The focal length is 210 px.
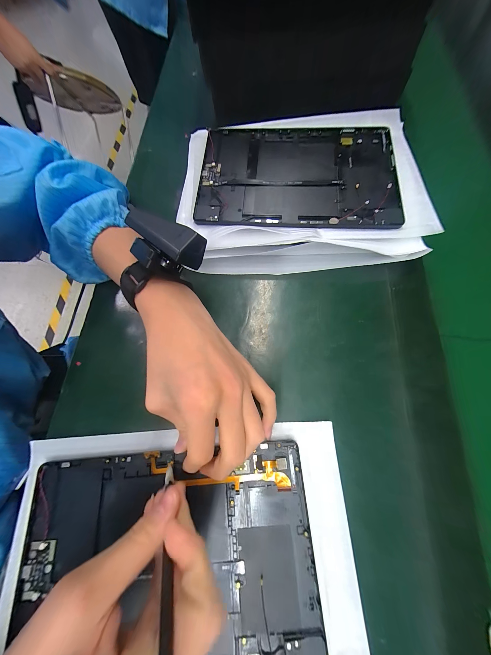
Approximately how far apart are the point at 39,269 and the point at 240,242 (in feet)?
4.028

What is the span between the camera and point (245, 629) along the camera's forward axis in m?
0.163

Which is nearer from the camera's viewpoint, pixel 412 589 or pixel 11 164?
pixel 412 589

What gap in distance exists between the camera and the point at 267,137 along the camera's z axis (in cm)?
28.5

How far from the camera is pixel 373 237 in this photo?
0.236 metres

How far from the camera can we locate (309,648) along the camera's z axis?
0.158 meters

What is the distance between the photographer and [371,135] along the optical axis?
0.873 feet

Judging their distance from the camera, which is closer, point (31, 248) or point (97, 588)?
point (97, 588)

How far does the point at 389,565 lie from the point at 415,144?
91.9cm

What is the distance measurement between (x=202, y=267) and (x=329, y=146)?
0.732 feet

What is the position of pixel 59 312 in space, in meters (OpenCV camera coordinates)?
(-0.888, -0.069, 1.021)

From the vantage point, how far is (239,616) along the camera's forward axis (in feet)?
0.543

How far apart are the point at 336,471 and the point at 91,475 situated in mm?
223

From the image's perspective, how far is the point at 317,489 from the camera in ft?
0.618

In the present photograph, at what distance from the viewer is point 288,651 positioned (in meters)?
0.159

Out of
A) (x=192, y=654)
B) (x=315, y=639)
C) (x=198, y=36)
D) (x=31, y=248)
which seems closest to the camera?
(x=192, y=654)

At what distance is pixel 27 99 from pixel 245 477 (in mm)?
1213

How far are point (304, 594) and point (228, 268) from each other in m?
0.303

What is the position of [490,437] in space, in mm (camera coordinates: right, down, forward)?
(400, 179, 349)

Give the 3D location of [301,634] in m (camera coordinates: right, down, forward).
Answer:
(0.042, 0.231, 0.161)

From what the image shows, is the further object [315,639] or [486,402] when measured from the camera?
[486,402]

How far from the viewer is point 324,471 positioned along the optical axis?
192 millimetres

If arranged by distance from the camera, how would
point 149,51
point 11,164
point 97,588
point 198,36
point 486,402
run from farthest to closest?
point 149,51, point 486,402, point 198,36, point 11,164, point 97,588
